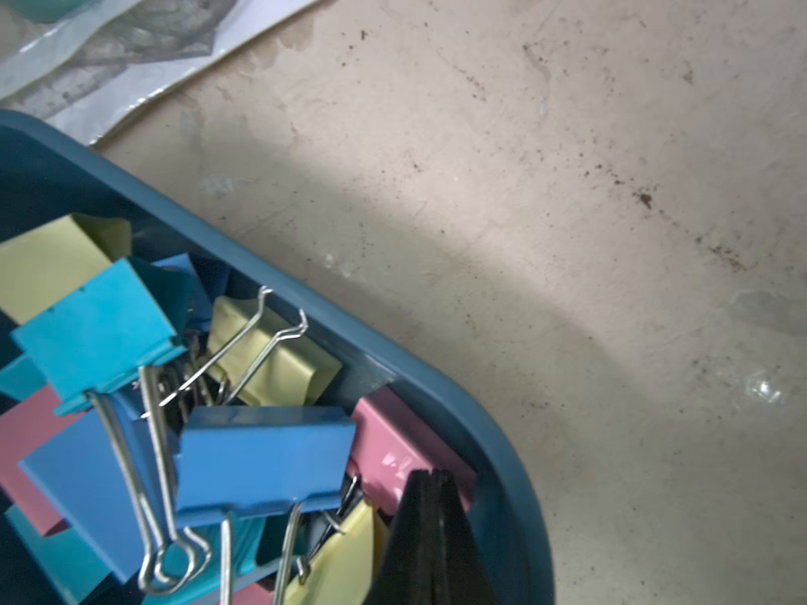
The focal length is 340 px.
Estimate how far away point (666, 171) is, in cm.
14.1
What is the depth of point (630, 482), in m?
0.130
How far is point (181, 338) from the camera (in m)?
0.118
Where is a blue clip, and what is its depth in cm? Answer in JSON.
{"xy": [110, 328], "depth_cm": 11.5}
